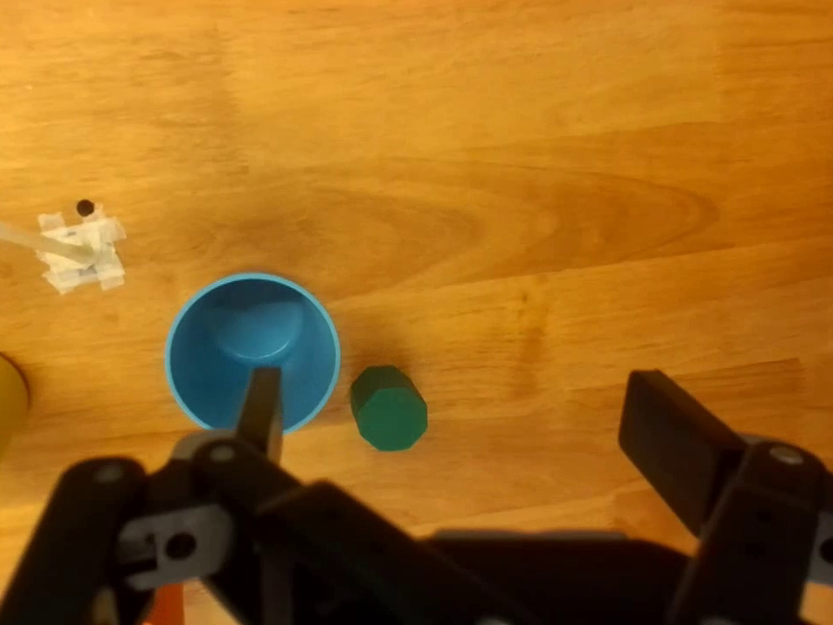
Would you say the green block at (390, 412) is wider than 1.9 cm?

Yes

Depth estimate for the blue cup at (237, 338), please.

About 36.3 cm

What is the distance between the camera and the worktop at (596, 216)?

About 36.9 cm

